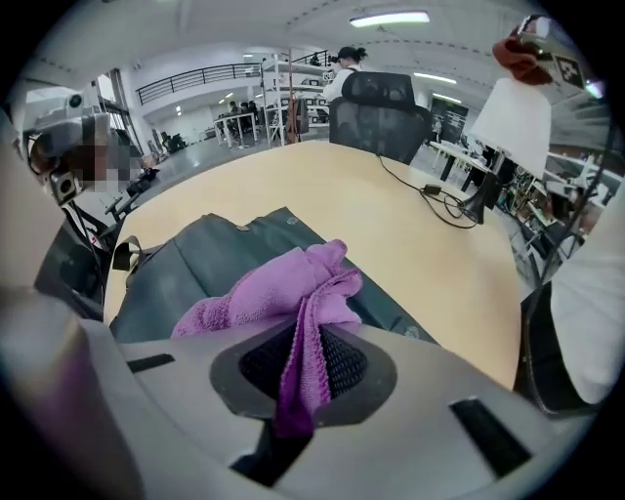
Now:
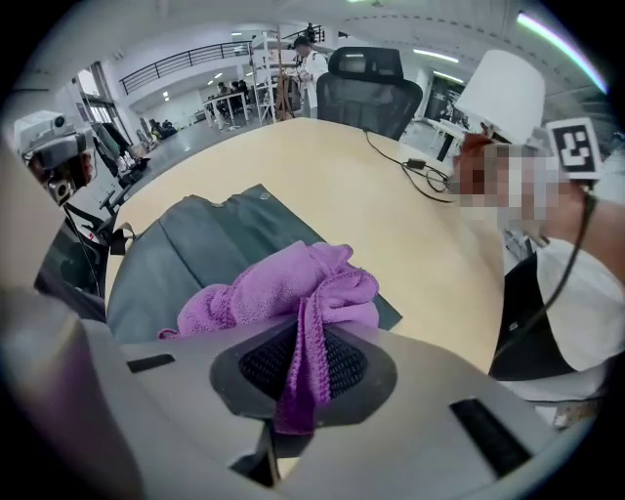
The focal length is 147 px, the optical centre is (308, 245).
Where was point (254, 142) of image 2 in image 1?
[270, 162]
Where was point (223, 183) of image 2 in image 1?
[239, 201]
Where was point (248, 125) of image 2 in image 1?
[257, 145]
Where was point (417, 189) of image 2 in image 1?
[436, 215]
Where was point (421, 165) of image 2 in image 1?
[437, 191]
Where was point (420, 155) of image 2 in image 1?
[433, 180]
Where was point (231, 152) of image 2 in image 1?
[248, 171]
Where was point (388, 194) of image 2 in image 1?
[411, 221]
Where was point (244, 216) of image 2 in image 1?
[273, 241]
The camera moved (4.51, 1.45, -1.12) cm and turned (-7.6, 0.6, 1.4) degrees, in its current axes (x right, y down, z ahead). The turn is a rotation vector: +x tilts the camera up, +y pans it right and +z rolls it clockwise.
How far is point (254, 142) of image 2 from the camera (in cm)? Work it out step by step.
Match in image 1: (270, 162)
Lens distortion: too large to triangulate
Estimated depth ~ 47.0 cm
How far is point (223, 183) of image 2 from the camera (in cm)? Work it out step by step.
Match in image 1: (239, 201)
Lens distortion: too large to triangulate
Estimated depth ~ 31.0 cm
